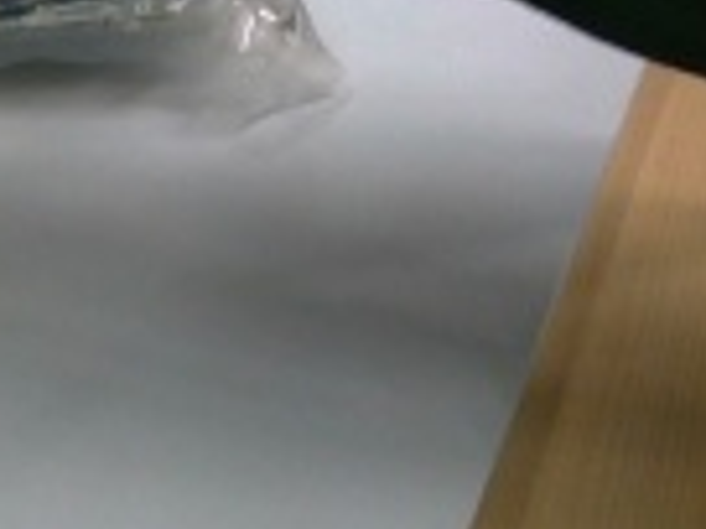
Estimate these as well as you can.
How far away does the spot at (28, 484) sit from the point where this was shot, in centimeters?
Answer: 22.0 cm
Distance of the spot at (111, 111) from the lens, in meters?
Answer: 0.362 m
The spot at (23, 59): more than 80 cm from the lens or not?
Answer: no
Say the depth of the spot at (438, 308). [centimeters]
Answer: 29.7 cm
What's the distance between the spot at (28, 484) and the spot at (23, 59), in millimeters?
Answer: 173 mm
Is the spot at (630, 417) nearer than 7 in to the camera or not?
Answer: no
